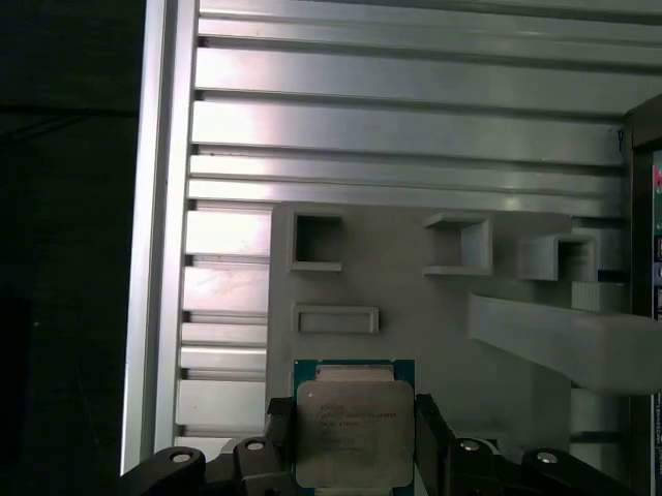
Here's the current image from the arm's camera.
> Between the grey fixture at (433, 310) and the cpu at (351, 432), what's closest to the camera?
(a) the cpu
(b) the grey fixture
a
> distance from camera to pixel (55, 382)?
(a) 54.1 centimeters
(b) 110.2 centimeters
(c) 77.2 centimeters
b
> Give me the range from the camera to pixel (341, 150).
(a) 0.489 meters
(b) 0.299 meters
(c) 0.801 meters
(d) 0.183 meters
b
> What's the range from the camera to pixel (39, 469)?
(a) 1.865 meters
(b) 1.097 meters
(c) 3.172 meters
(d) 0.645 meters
b
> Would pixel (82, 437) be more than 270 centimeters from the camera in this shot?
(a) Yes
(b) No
b
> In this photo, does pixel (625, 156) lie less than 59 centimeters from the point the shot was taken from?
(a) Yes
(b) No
a
